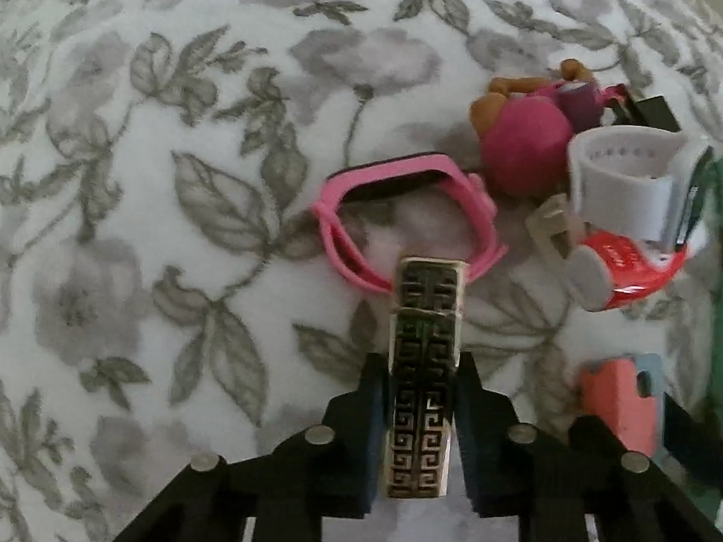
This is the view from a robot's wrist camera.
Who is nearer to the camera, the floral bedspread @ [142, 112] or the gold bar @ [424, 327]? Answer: The gold bar.
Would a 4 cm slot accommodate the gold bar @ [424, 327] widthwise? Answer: Yep.
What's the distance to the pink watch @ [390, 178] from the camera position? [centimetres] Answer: 12.2 cm.
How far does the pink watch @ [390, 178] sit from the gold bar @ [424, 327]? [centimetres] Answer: 5.0 cm.
